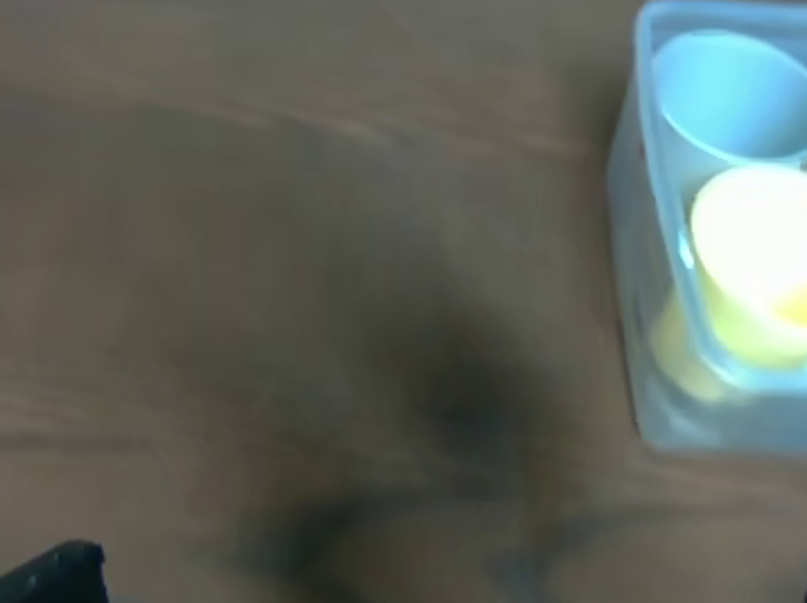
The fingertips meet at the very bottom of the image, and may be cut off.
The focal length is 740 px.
(1) What lateral offset do the fingertips have to make up to be aligned with the container located at (665, 391), in mm? Return JSON. Count left as positive.
Solution: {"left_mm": -85}
(2) What is the depth gap between the gripper fingertips and the container located at (665, 391), along the approach direction only, in mm? Return JSON.
Solution: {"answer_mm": 172}
